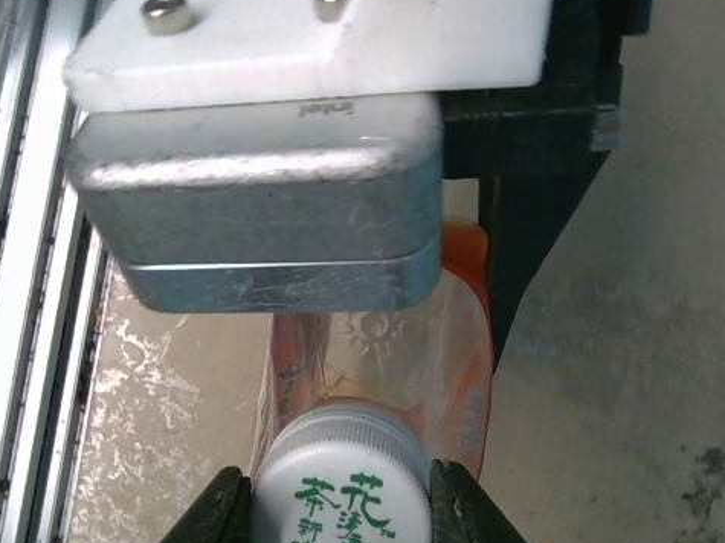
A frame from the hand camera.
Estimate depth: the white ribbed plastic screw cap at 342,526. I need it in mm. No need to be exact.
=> roughly 89 mm
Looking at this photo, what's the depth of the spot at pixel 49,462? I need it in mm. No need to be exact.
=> roughly 344 mm
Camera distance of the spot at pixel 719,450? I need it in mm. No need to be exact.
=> roughly 377 mm
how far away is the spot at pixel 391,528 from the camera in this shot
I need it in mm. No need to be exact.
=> roughly 70 mm
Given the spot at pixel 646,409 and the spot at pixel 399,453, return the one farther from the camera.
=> the spot at pixel 646,409
